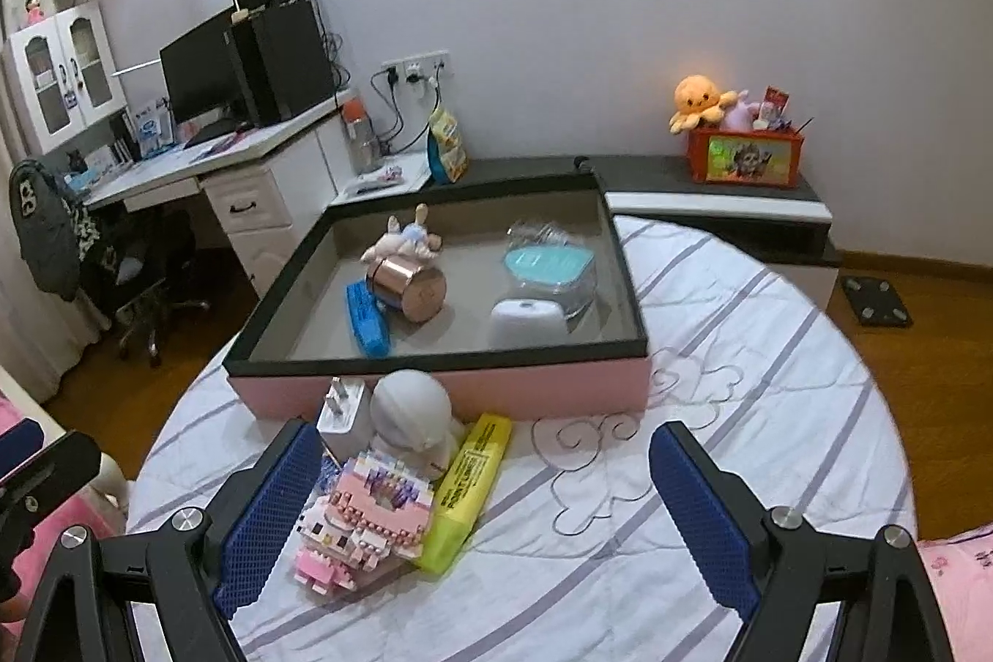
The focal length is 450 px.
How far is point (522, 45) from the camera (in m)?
1.200
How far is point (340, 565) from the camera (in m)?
0.198
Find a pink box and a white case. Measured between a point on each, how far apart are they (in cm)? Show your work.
Pink box: at (460, 389), depth ≈ 25.8 cm
White case: at (528, 321), depth ≈ 25.9 cm
Gap across the image ≈ 5.5 cm
Depth gap = 25.9 - 25.8 = 0.1 cm
Distance = sqrt(gap across the image^2 + depth gap^2) = sqrt(5.5^2 + 0.1^2) = 5.5 cm
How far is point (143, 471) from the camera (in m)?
0.272
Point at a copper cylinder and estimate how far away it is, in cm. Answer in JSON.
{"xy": [413, 285], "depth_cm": 33.6}
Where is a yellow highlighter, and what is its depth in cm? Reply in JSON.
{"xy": [464, 492], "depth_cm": 22.8}
